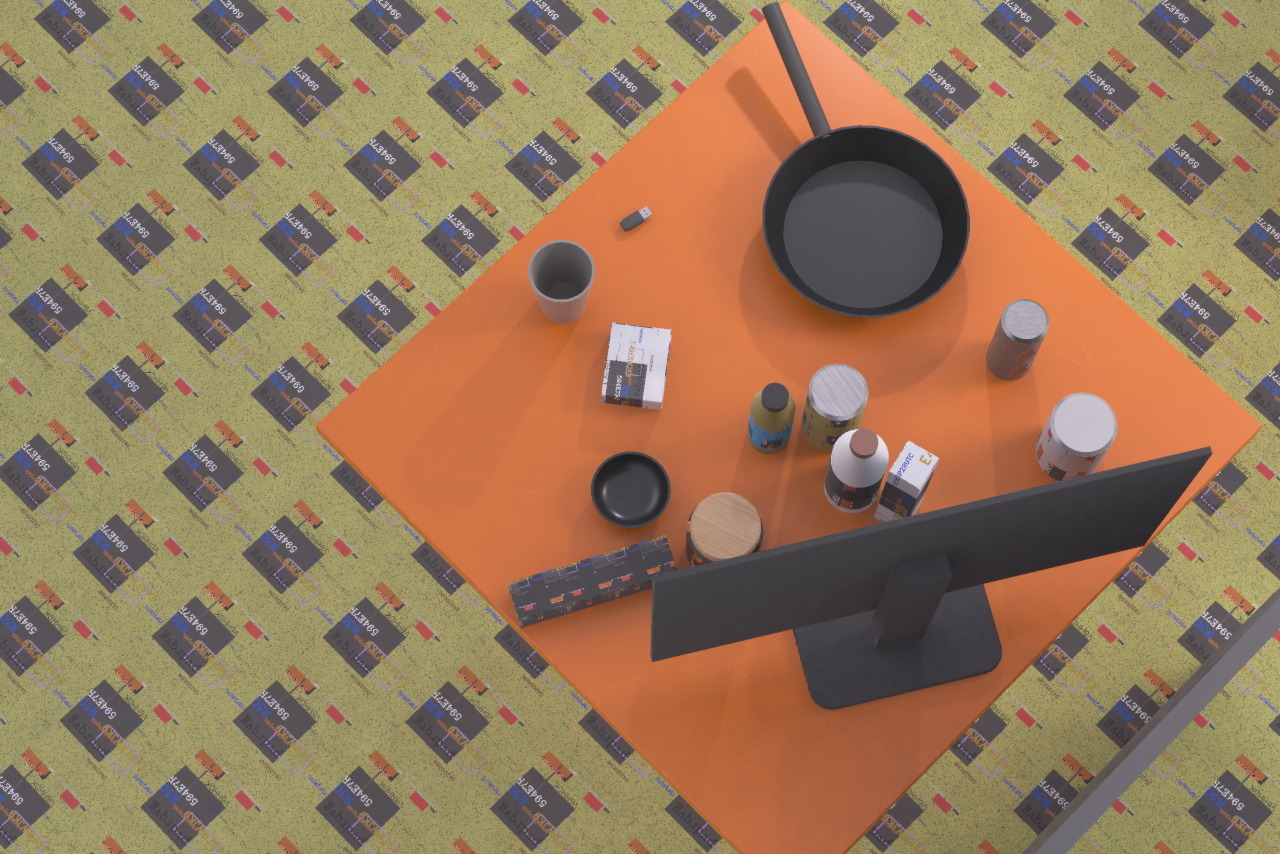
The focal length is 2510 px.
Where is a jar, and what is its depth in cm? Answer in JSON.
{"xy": [722, 529], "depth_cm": 273.1}
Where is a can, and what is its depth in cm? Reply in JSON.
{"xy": [1076, 436], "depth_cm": 274.9}
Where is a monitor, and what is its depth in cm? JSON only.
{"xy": [902, 578], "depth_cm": 252.4}
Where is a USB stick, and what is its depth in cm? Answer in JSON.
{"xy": [635, 219], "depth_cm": 293.4}
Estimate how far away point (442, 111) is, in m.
3.89
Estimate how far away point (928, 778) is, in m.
3.58
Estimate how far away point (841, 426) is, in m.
2.77
